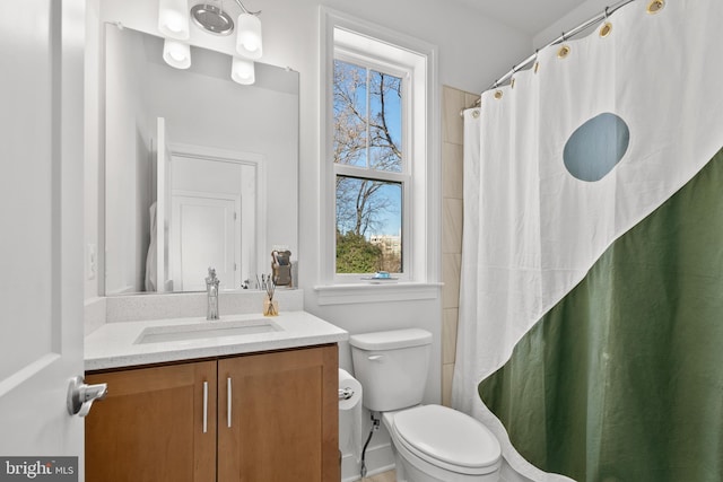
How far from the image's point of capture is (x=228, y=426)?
1.00 meters

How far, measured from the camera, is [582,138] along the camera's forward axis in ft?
4.57

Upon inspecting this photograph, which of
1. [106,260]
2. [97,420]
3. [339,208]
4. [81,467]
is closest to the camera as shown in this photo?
[81,467]

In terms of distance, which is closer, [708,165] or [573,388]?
[708,165]

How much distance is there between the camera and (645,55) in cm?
120

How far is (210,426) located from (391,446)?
3.72 ft

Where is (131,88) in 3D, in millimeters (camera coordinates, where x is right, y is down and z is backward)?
(-918, -609, -1366)

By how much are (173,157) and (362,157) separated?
0.95 m

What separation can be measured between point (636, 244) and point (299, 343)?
1227 mm

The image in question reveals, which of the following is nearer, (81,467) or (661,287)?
(81,467)

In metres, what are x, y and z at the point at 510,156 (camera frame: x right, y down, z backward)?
(0.74, -0.42, -1.70)

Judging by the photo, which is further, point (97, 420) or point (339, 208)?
point (339, 208)

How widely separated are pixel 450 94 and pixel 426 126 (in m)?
0.27

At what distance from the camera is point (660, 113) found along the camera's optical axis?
3.84ft

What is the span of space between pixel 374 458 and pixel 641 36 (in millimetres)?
2134

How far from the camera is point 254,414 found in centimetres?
104

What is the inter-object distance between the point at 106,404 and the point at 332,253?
40.7 inches

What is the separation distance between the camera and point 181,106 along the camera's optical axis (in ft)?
4.73

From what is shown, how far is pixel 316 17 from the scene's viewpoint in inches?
65.3

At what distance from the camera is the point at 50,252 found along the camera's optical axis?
0.54 metres

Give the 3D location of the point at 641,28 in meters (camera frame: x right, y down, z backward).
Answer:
(0.98, -0.75, -1.20)

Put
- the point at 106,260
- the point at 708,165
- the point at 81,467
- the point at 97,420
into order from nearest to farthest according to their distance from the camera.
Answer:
1. the point at 81,467
2. the point at 97,420
3. the point at 708,165
4. the point at 106,260

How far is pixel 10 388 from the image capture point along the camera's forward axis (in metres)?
0.42
